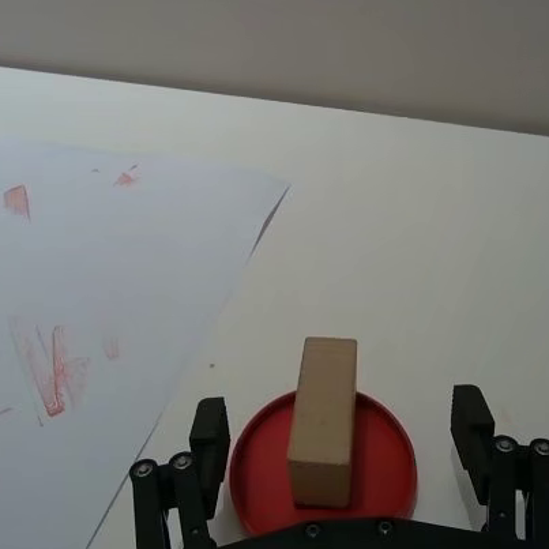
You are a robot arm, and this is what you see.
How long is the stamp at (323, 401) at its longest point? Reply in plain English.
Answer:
About 0.053 metres, I think.
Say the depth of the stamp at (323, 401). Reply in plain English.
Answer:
That's 0.164 metres.
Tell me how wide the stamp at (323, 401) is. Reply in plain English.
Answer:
Around 0.018 metres, I'd say.
